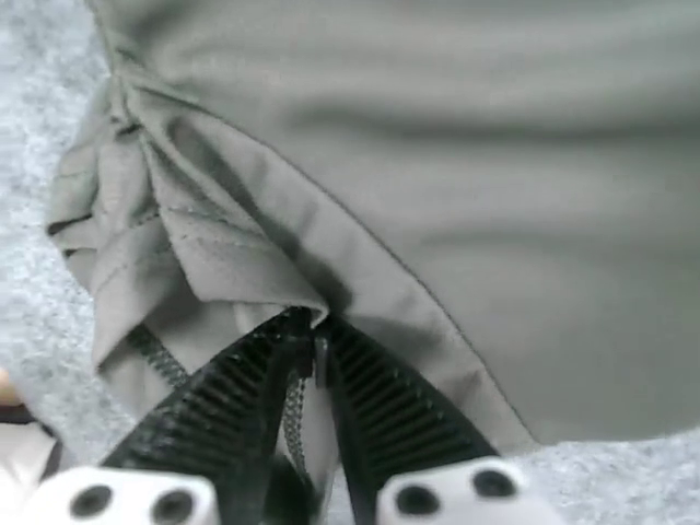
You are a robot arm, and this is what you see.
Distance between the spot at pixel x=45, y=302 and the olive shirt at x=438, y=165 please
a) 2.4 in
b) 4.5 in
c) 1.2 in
b
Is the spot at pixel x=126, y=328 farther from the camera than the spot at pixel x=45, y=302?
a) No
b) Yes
a
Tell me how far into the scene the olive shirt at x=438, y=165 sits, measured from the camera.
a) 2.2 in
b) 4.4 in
b
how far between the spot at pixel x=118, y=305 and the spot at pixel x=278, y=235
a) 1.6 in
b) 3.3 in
a
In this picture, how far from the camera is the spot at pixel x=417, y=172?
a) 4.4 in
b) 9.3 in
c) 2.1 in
a
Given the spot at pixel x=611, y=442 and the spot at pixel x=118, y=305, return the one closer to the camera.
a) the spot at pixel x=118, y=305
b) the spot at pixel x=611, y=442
a
